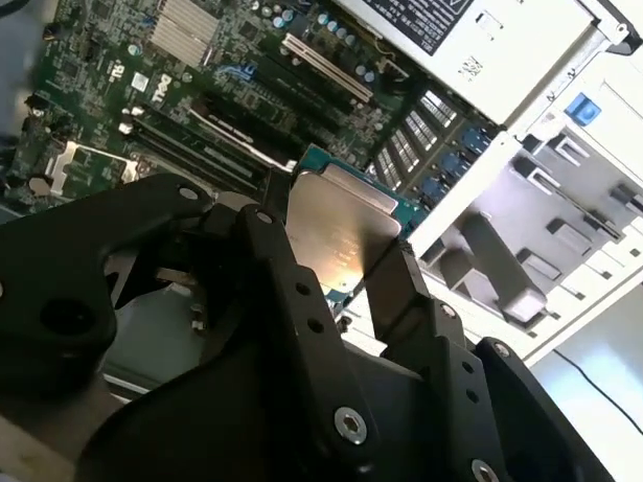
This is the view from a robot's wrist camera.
distance camera to pixel 133,21 (millimeters) ... 336
pixel 615,43 distance from lens (millimeters) ... 209
distance camera to pixel 78,33 (millimeters) ... 341
pixel 511,339 depth (from camera) (millimeters) ... 558
depth excess of pixel 113,83 over pixel 395,197 (millimeters) ... 219
